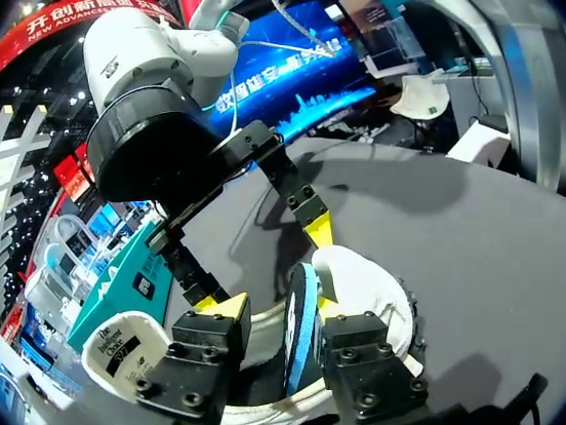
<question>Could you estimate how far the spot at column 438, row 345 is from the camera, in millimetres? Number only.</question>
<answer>116</answer>
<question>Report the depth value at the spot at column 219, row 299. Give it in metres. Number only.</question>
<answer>0.155</answer>
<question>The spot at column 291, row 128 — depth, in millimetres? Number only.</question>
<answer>2105</answer>
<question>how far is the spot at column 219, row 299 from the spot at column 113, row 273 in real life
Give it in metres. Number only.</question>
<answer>0.630</answer>
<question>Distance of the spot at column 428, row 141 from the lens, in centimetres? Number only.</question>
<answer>160.2</answer>
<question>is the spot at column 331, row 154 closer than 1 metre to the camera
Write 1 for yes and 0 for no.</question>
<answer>1</answer>
